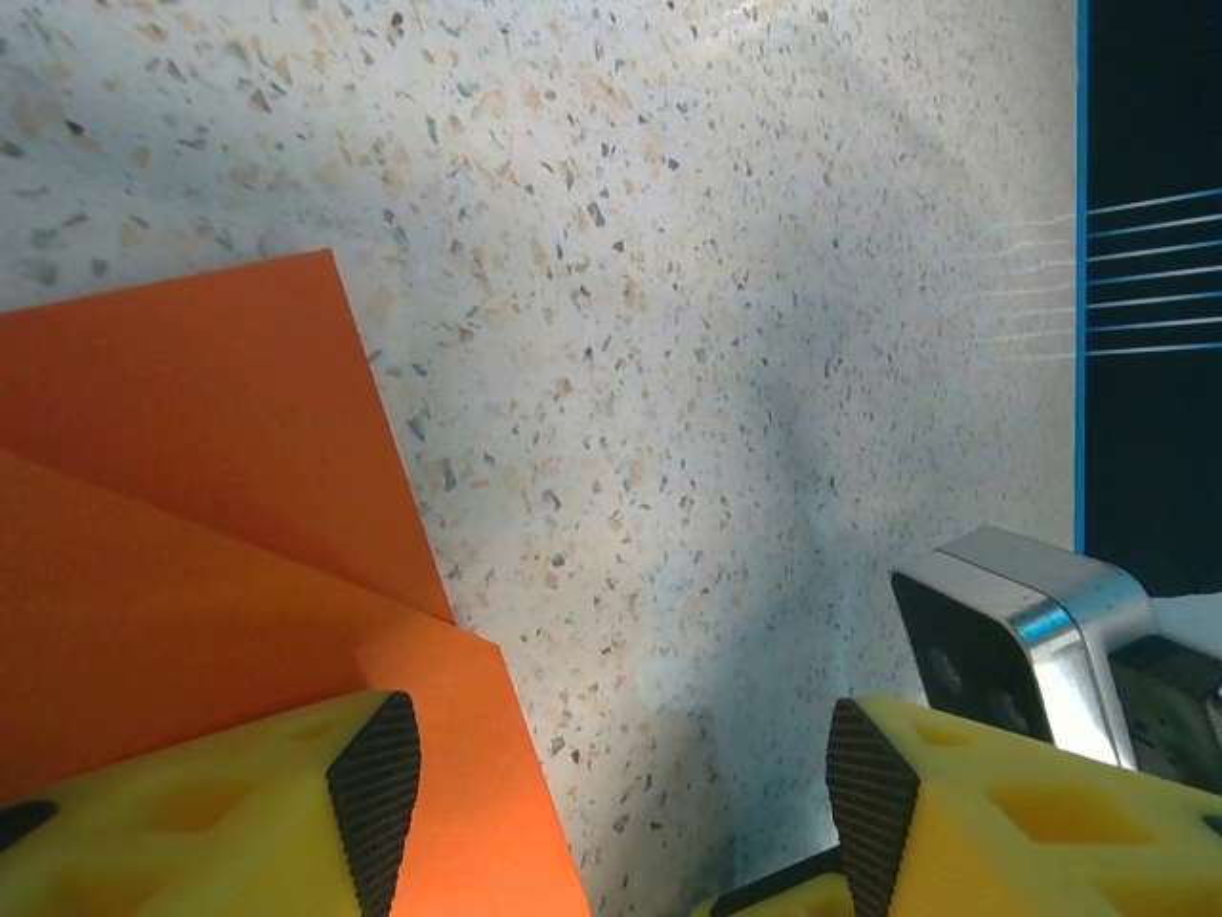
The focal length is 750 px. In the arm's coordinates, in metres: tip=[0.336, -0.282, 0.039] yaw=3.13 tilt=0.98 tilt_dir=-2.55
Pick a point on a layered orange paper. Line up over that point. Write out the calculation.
Layered orange paper: pixel (210, 574)
Spot straight below the gripper: (498, 695)
Offset right in the image ≈ -0.040 m
Offset up in the image ≈ 0.022 m
Image right, in the arm's axes = (cos(yaw), sin(yaw)) = (cos(3.13), sin(3.13)) = (-1.000, 0.012)
Image up, in the arm's axes = (-sin(yaw), cos(yaw)) = (-0.012, -1.000)
Move = offset right × image right + offset up × image up = -0.040 × (-1.000, 0.012) + 0.022 × (-0.012, -1.000) = (0.040, -0.022) m
Target = tip + move = (0.336, -0.282) + (0.040, -0.022) = (0.376, -0.304) m
Length of the move = √(0.040² + (-0.022)²) = 0.046 m
Lined up to begin with (within 0.02 m)? 0.046 ≥ 0.02, so no
